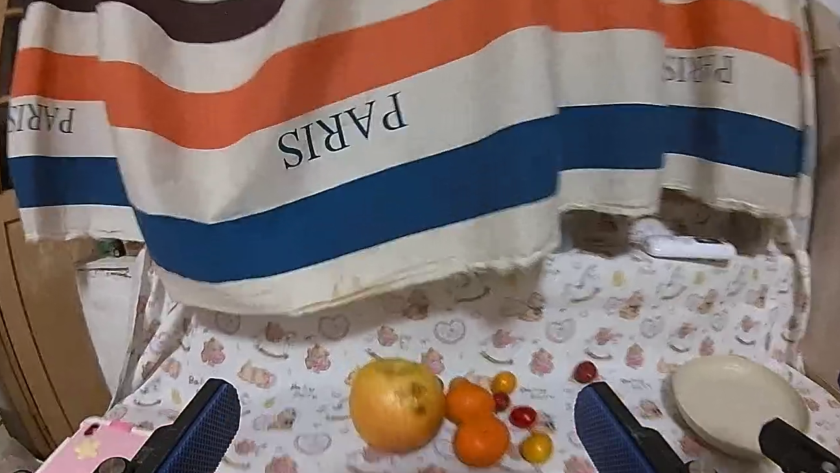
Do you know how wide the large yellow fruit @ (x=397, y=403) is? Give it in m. 0.082 m
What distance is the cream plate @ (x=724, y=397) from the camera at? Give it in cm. 33.3 cm
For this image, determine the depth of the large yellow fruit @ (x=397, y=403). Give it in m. 0.312 m
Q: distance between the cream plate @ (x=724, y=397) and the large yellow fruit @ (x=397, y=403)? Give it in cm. 38.1 cm
